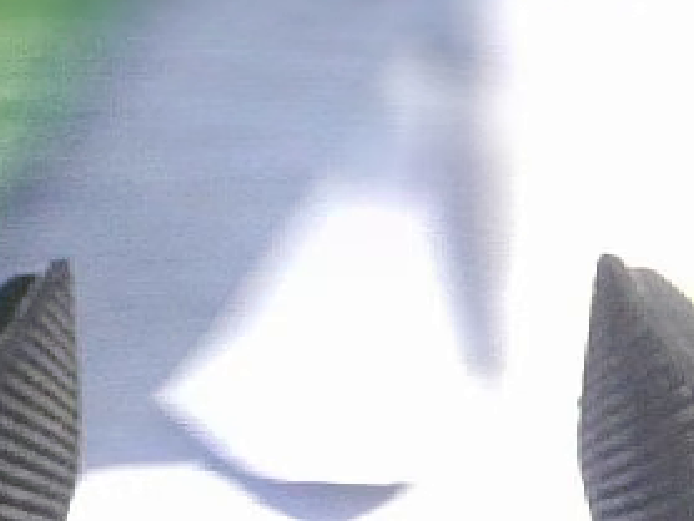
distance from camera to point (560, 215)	24.2 cm.
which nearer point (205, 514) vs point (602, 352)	Point (602, 352).
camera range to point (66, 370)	11.7 cm.
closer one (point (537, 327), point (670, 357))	Point (670, 357).
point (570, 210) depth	24.2 cm.
